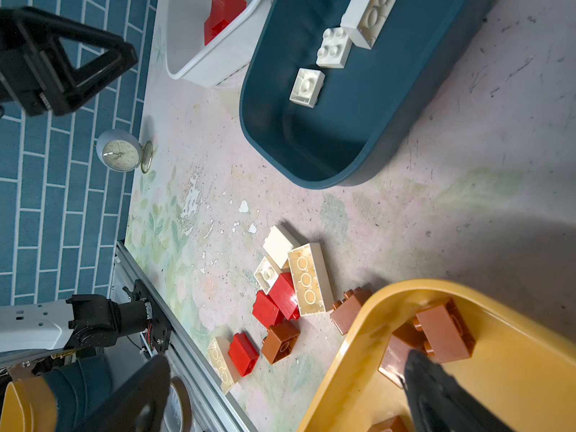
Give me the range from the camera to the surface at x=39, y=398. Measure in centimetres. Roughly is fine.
Roughly 57 centimetres from the viewpoint.
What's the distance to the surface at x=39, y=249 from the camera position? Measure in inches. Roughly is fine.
It's roughly 24 inches from the lens.
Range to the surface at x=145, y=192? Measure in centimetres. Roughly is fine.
It's about 59 centimetres away.
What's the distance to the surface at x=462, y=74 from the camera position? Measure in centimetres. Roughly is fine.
19 centimetres.
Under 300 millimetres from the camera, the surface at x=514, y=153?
Yes.
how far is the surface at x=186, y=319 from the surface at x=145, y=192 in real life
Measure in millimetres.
My estimate is 325 millimetres.
